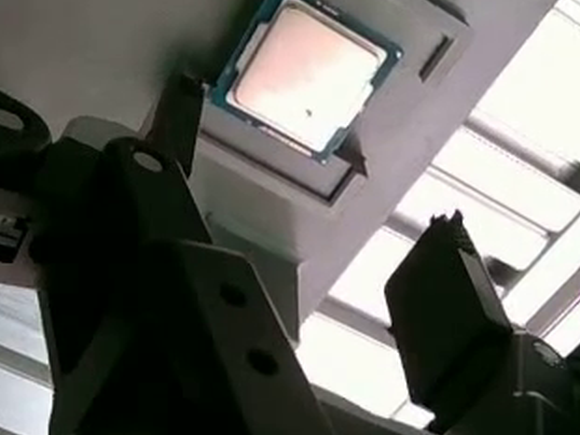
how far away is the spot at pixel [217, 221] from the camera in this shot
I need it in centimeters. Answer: Roughly 22.6 centimeters from the viewpoint.
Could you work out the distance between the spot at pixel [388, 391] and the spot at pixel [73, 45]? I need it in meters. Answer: That's roughly 0.164 meters.
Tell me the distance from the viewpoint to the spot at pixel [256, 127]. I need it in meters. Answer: Depth: 0.201 meters.
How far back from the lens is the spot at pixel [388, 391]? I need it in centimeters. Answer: 27.3 centimeters, roughly.
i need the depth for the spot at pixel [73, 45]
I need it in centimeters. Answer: Estimated at 19.8 centimeters.
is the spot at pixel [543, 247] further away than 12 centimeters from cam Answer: yes
